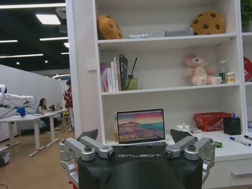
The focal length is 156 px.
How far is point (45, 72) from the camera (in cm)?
616.1
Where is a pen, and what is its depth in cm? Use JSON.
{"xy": [240, 141], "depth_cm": 86.8}
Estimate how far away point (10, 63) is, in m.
5.50
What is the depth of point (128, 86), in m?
1.15
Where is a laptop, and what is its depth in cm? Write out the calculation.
Position in the image: (141, 126)
Endpoints: (117, 128), (164, 124)
Apparent span = √((164 − 117)² + (128 − 124)²) = 47 px
True span ≈ 29.7 cm
Distance from the camera = focal length × true span / apparent span = 156 × 29.7 / 47 = 98.6 cm
